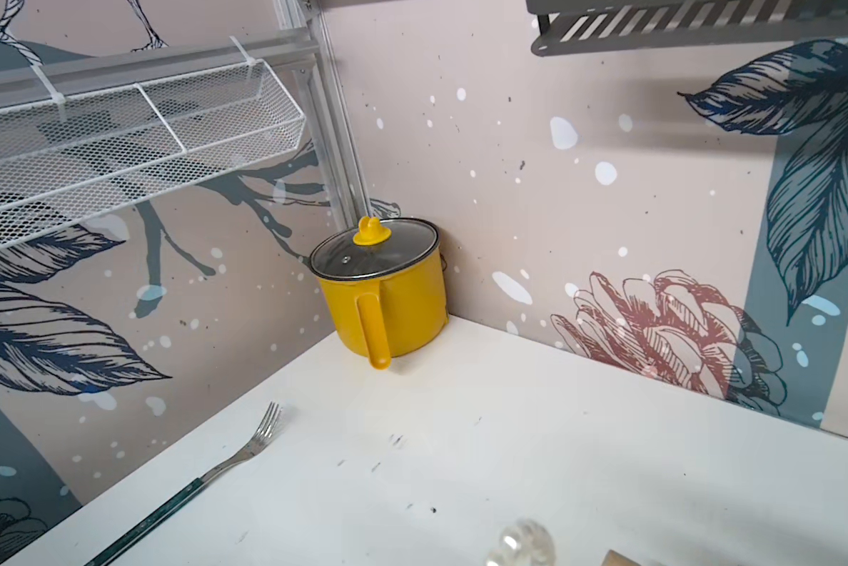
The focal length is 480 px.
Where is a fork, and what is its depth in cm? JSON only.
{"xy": [262, 435], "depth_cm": 54.3}
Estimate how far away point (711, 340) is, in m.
0.519
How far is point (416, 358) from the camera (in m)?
0.632
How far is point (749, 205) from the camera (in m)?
0.442
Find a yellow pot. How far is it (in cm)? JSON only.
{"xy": [376, 266], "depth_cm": 57.3}
